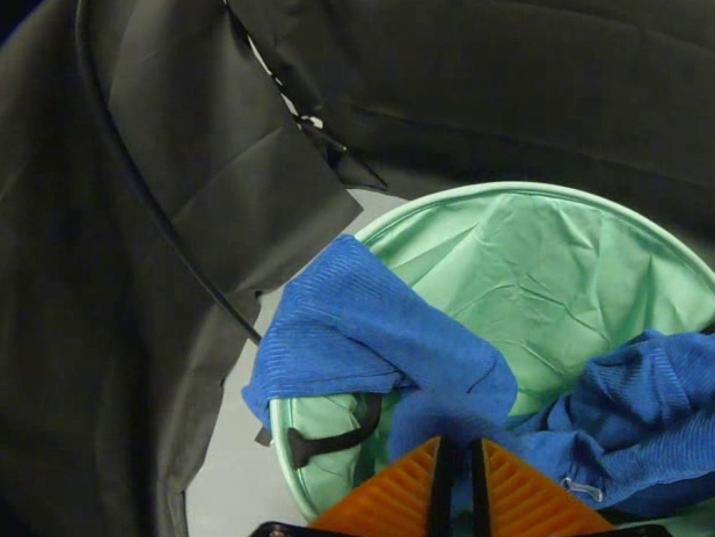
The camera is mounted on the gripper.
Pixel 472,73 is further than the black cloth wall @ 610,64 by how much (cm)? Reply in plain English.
It's 17.8 centimeters deeper.
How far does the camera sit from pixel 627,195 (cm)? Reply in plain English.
Its depth is about 70.0 centimeters.
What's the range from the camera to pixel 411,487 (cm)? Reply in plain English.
It's about 10.3 centimeters away.
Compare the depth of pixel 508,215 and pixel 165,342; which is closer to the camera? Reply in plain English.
That would be pixel 508,215.
